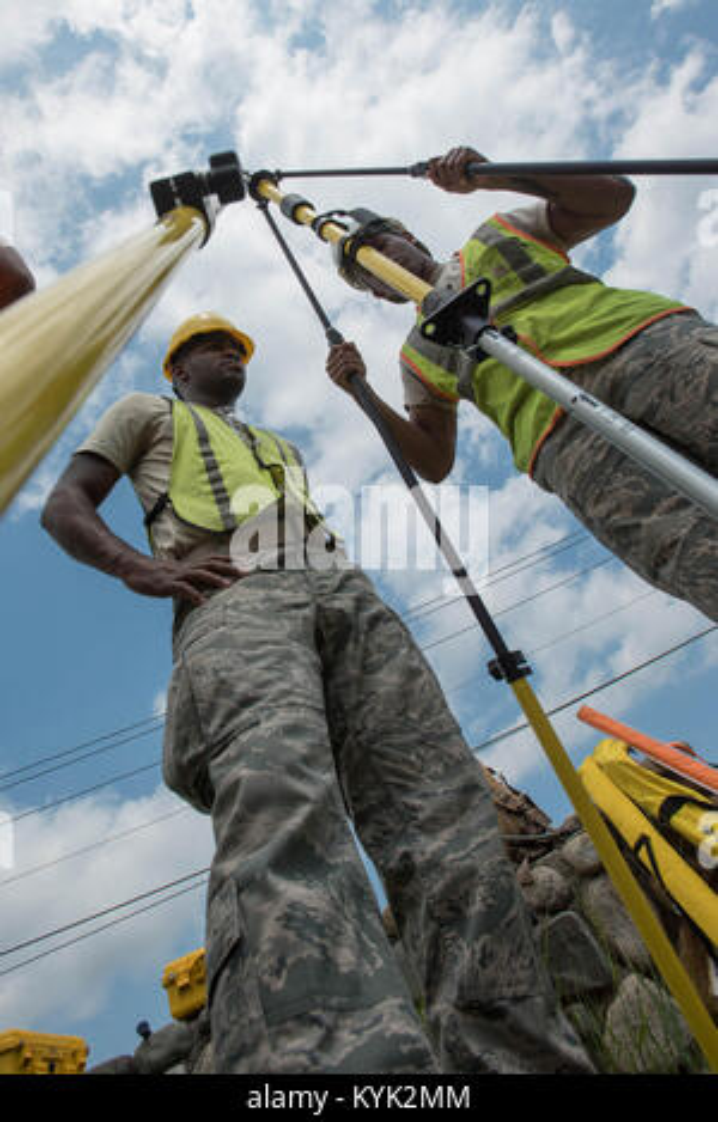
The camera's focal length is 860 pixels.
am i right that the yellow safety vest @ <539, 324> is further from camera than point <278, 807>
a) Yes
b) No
a
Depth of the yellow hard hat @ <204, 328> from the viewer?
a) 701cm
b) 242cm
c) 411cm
b
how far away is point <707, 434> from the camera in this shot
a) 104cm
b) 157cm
b
